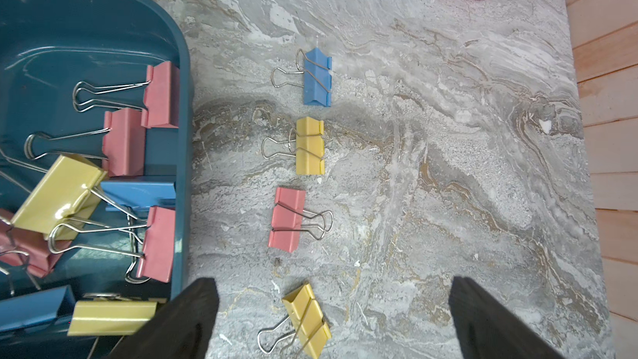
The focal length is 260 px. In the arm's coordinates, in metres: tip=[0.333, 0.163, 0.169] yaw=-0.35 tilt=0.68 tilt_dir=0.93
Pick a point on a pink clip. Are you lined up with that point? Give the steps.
Pink clip: pixel (155, 264)
Spot straight below the gripper: (299, 233)
Offset right in the picture ≈ -0.112 m
Offset up in the picture ≈ -0.019 m
Picture right, in the arm's axes = (cos(yaw), sin(yaw)) = (cos(-0.35), sin(-0.35)) = (0.939, -0.343)
Picture up, in the arm's axes = (-sin(yaw), cos(yaw)) = (0.343, 0.939)
Move = offset right × picture right + offset up × picture up = -0.112 × (0.939, -0.343) + (-0.019) × (0.343, 0.939) = (-0.112, 0.021) m
Target = tip + move = (0.333, 0.163) + (-0.112, 0.021) = (0.221, 0.184) m
Distance to move = √((-0.112)² + 0.021²) = 0.114 m
Lined up (within 0.02 m)? 0.114 ≥ 0.02, so no
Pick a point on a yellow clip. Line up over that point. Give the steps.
Yellow clip: pixel (60, 197)
Spot straight below the gripper: (299, 233)
Offset right in the picture ≈ -0.172 m
Offset up in the picture ≈ 0.029 m
Picture right, in the arm's axes = (cos(yaw), sin(yaw)) = (cos(-0.35), sin(-0.35)) = (0.939, -0.343)
Picture up, in the arm's axes = (-sin(yaw), cos(yaw)) = (0.343, 0.939)
Move = offset right × picture right + offset up × picture up = -0.172 × (0.939, -0.343) + 0.029 × (0.343, 0.939) = (-0.152, 0.086) m
Target = tip + move = (0.333, 0.163) + (-0.152, 0.086) = (0.181, 0.249) m
Distance to move = √((-0.152)² + 0.086²) = 0.175 m
Lined up to begin with (within 0.02 m)? 0.175 ≥ 0.02, so no
